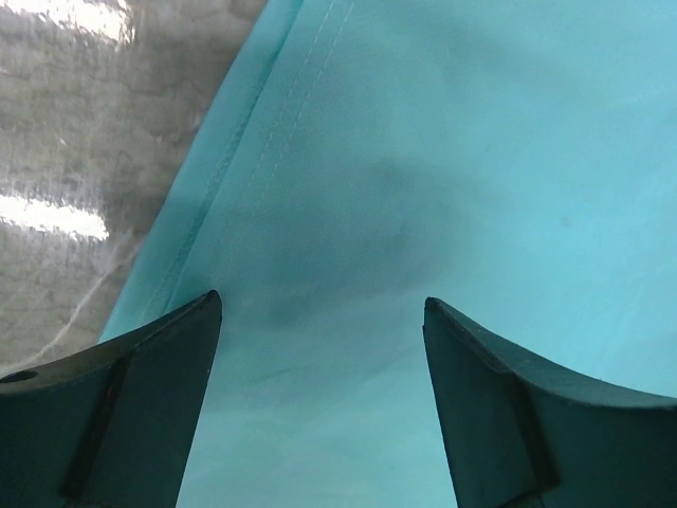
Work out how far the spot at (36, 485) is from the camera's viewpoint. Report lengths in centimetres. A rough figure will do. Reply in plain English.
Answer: The distance from the camera to the spot at (36, 485) comes out to 6 cm.
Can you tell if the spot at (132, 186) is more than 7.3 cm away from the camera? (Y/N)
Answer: Y
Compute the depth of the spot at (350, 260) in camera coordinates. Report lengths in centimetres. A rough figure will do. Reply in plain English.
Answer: From the lens, the spot at (350, 260) is about 17 cm away.
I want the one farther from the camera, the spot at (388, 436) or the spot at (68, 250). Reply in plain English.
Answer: Of the spot at (388, 436) and the spot at (68, 250), the one with the larger depth is the spot at (388, 436).
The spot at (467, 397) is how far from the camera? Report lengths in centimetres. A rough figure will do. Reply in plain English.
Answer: The spot at (467, 397) appears at a camera distance of 10 cm.
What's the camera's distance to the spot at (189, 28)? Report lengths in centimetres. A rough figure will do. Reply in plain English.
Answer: The camera depth at the spot at (189, 28) is 12 cm.
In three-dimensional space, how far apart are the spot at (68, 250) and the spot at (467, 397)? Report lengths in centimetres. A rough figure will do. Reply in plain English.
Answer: From the spot at (68, 250) to the spot at (467, 397) it is 13 cm.
